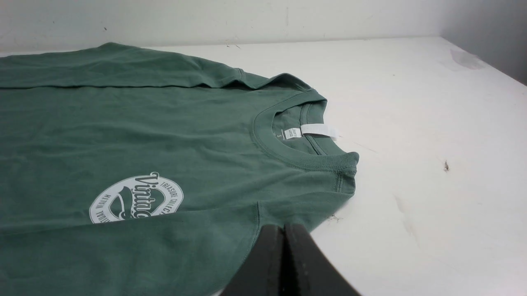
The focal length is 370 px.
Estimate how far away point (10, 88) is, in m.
0.47
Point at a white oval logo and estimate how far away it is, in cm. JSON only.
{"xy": [143, 196], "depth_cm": 30.8}
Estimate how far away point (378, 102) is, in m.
0.48
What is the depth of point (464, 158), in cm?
37.8
